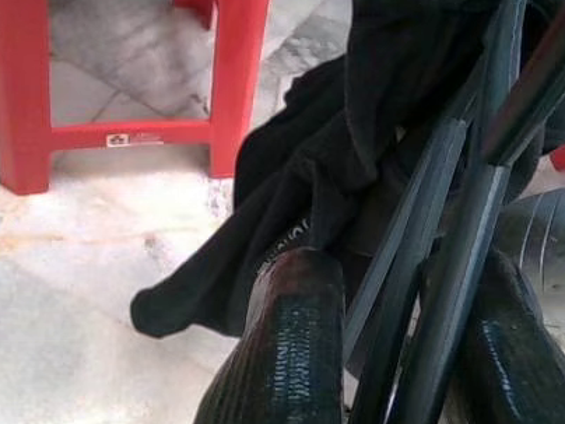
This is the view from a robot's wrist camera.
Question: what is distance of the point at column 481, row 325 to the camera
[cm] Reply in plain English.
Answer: The camera depth at the point at column 481, row 325 is 6.5 cm.

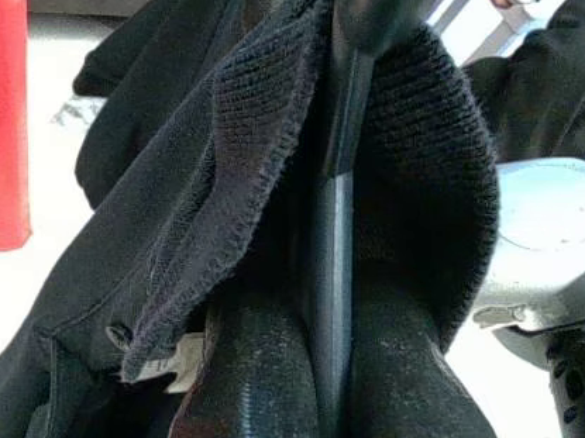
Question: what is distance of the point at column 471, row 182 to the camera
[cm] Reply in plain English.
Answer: The camera depth at the point at column 471, row 182 is 7.1 cm.

